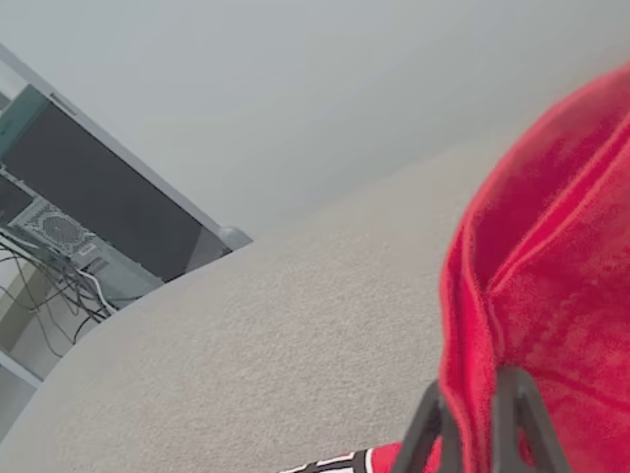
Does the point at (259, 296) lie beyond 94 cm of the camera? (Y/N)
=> N.
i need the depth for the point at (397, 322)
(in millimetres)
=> 324
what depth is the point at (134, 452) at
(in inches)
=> 17.2
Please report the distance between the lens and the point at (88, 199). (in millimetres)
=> 1627
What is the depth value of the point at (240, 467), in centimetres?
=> 33.4
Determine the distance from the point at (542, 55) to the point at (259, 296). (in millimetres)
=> 400
